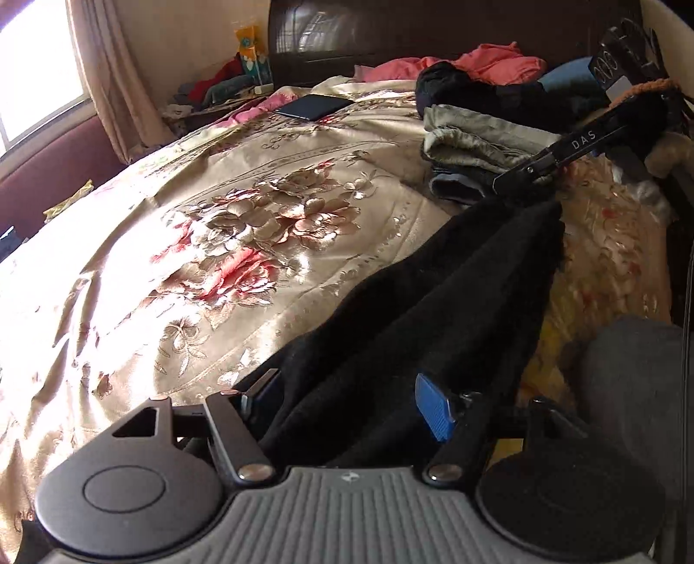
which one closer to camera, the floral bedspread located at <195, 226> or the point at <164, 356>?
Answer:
point at <164, 356>
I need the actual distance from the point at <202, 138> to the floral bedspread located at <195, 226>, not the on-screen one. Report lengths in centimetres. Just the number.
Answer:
68
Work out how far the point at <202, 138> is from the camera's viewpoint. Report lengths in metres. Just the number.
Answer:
0.90
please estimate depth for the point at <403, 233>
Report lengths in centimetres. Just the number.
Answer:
35
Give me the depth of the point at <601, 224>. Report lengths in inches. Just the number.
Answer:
14
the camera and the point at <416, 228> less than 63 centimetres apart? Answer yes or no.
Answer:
Yes
